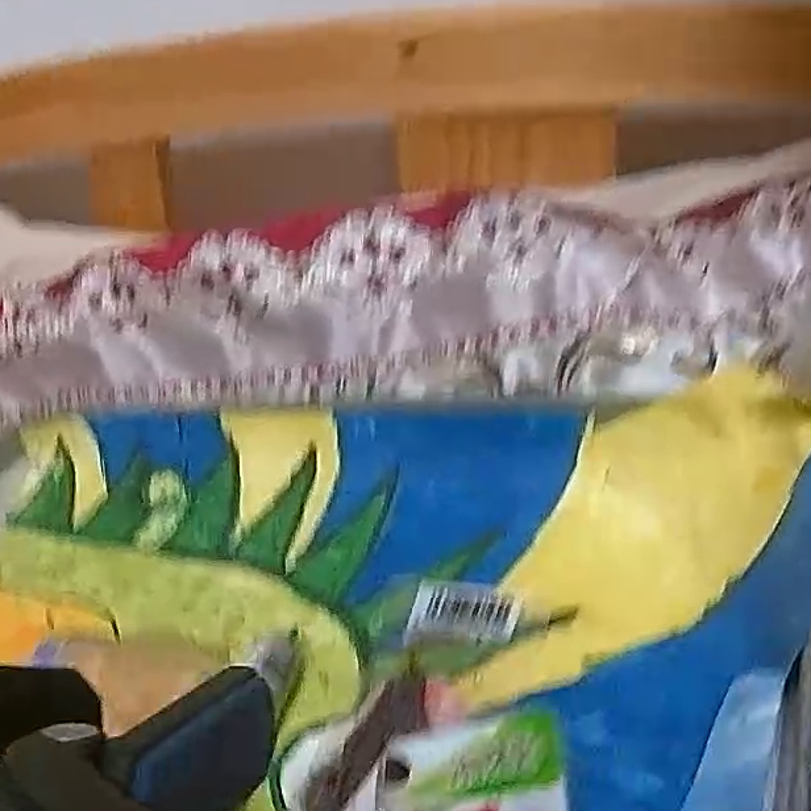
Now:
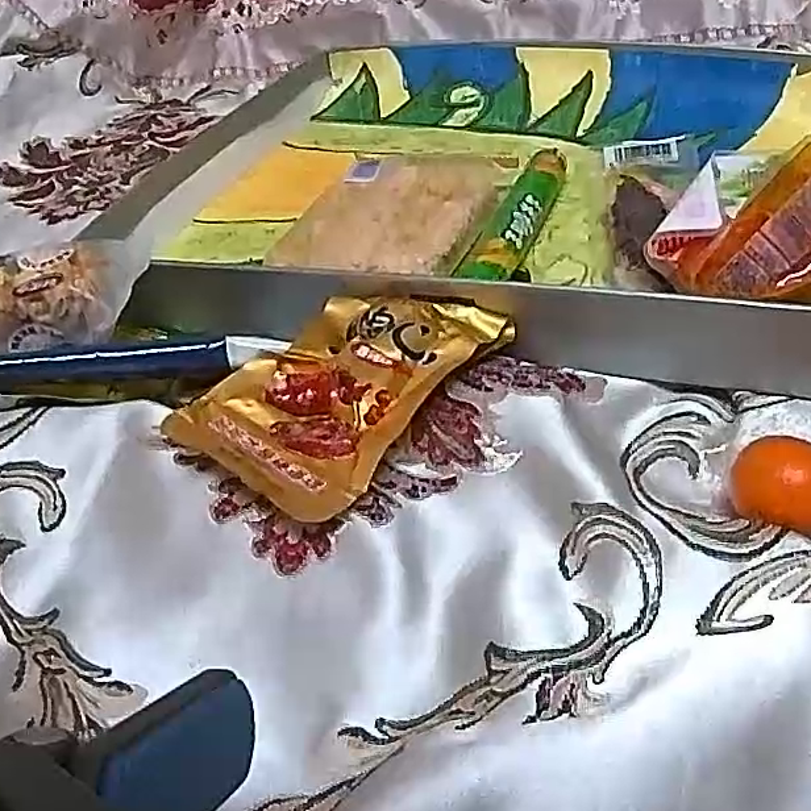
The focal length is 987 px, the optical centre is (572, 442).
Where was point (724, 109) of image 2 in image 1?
[489, 504]
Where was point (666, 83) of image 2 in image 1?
[411, 461]
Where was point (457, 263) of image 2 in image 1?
out of view
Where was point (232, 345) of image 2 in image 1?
out of view
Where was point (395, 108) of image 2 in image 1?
[90, 509]
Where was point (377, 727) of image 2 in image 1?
out of view
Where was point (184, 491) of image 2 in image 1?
out of view
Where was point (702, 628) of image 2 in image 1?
out of view
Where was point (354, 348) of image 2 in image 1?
out of view
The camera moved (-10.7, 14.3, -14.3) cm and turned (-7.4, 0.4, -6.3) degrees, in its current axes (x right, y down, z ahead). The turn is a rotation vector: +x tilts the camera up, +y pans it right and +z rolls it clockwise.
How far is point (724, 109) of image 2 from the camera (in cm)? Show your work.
In image 1: (489, 504)
Lens distortion: too large to triangulate
Depth ≈ 48.2 cm
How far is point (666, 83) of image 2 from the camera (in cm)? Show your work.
In image 1: (411, 461)
Lens distortion: too large to triangulate
Depth ≈ 49.4 cm
